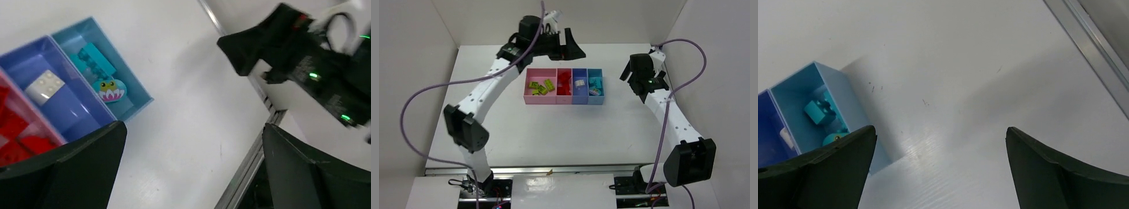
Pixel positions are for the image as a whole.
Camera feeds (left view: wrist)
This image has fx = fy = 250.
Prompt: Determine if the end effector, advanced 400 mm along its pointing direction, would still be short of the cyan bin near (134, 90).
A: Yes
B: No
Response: B

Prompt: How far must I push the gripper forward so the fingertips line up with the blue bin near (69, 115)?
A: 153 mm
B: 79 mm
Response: A

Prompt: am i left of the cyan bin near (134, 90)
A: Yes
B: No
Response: B

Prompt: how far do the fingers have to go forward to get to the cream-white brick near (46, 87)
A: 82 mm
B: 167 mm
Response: B

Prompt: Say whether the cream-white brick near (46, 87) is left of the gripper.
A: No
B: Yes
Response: B

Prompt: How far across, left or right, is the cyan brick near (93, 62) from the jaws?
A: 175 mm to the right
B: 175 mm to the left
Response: B

